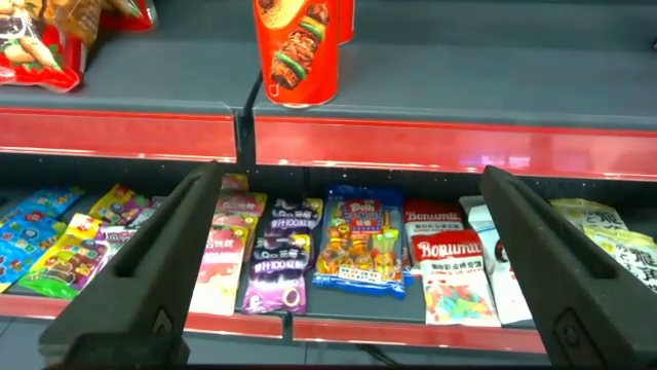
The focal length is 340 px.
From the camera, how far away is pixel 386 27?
0.41 metres

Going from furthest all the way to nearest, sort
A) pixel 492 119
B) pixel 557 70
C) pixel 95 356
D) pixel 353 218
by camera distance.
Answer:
1. pixel 353 218
2. pixel 557 70
3. pixel 492 119
4. pixel 95 356

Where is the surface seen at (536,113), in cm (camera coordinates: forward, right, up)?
(27.1, 16.9, 6.5)

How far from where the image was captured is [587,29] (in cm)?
40.1

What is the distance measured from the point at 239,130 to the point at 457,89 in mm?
193

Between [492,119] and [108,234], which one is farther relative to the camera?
[108,234]

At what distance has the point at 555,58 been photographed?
0.35 meters

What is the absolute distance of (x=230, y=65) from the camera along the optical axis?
336mm

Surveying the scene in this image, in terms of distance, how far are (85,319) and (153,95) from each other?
0.27m

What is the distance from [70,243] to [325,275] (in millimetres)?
530

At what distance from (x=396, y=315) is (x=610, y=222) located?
0.50m

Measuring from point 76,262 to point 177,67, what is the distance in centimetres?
53.0

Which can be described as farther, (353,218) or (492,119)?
(353,218)

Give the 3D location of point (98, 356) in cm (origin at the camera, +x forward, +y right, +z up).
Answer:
(6.3, -4.3, -3.0)

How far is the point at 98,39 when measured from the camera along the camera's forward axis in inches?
15.33

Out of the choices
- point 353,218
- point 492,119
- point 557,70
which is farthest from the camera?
point 353,218

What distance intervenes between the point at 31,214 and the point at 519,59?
951 millimetres

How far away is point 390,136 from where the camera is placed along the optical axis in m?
0.27

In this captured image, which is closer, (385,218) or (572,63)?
(572,63)

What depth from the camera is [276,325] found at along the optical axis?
1.860 ft

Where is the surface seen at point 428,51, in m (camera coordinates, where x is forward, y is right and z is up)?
(0.358, 0.108, 0.150)

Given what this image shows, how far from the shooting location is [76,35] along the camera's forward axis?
33.8cm

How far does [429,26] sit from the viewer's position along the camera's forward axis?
40.8 cm
